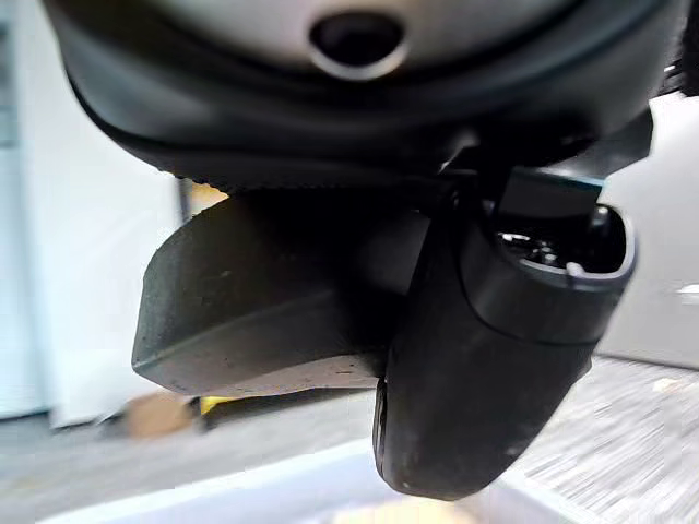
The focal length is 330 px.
If you stretched a string from the point at [378, 278] straight to the point at [530, 299], how long would it be? Say it as you would aloud. Four centimetres.
Which is nearer to the camera, would you say: the point at [398, 383] or the point at [530, 299]? The point at [530, 299].
Estimate how far from the lens the point at [484, 103] is. Say it as you would aloud. Five centimetres.
Give me the range from the camera to the point at [381, 134]. Say it as you would aloud. Six centimetres.
Report the depth value at the point at [449, 373]. Say it as you would aloud. Seven centimetres.
